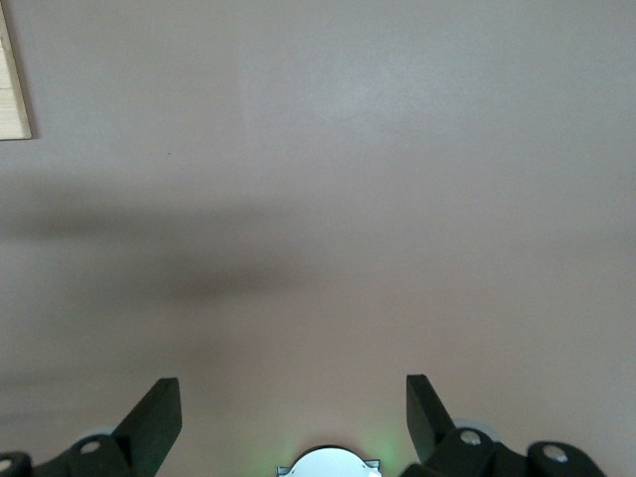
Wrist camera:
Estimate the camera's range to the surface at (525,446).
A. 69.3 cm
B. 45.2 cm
A

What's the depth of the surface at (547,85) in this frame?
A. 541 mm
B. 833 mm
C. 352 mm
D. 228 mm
A

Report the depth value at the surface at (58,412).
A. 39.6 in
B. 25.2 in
B

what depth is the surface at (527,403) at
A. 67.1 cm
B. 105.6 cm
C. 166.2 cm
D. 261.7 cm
A

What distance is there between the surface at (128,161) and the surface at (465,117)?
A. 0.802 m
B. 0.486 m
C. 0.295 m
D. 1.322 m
B

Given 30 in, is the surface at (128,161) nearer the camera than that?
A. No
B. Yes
B

